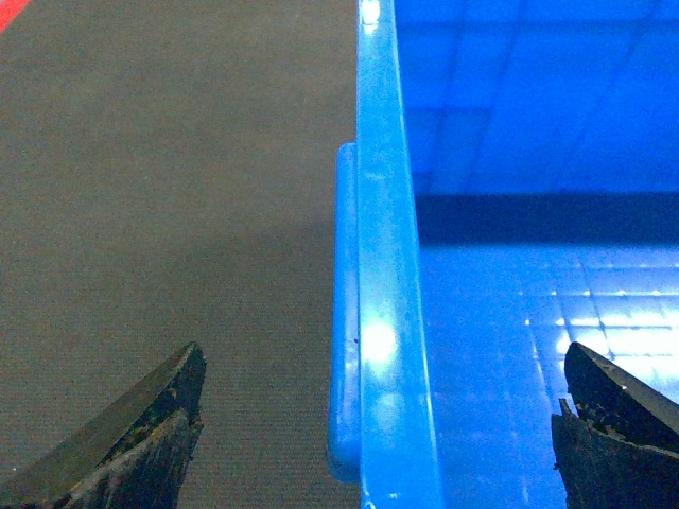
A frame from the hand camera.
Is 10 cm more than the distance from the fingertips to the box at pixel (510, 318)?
No
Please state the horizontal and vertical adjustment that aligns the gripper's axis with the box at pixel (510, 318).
Right 9.6 cm and down 10.0 cm
